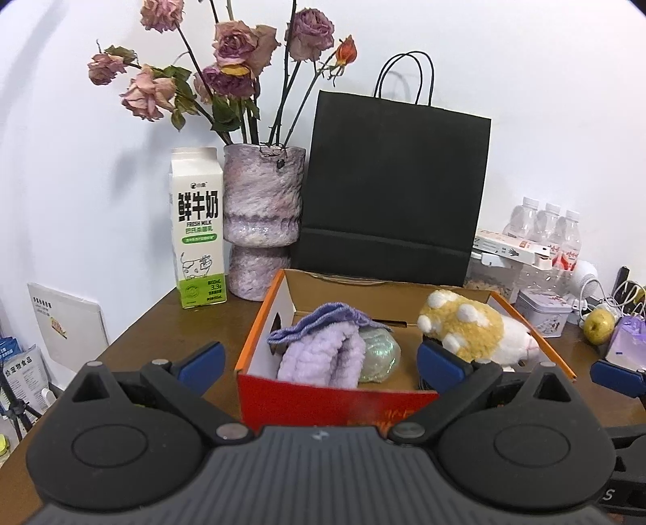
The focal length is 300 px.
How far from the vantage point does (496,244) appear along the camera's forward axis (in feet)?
1.34

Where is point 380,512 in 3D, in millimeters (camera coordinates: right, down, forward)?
(10, 40, 37)

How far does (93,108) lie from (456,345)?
834 mm

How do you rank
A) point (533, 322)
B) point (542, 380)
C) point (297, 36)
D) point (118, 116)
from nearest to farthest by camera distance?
point (542, 380), point (297, 36), point (533, 322), point (118, 116)

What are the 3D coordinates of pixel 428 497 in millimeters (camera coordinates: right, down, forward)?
(19, 40, 39)

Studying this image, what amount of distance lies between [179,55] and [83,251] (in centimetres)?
54.0

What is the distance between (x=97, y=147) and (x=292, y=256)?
0.55 m

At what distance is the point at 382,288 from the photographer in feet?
1.39

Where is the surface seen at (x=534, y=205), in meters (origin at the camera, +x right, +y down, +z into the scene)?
(0.397, -0.118, 0.451)

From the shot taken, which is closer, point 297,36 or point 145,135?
point 297,36

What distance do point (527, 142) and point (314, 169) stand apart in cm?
42.3

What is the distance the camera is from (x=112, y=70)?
0.982 ft

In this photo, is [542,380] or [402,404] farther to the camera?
[402,404]

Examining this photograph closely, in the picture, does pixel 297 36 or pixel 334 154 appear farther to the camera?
pixel 334 154

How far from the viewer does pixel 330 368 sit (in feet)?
0.82

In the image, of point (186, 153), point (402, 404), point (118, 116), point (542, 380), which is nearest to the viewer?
point (542, 380)

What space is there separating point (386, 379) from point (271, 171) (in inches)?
12.02

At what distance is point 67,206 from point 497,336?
3.031 ft

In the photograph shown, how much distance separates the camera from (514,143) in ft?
1.47

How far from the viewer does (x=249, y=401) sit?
0.22 meters

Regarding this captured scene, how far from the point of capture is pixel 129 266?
24.01 inches

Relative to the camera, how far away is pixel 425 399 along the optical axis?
21.0 centimetres

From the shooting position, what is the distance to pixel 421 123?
1.197 ft
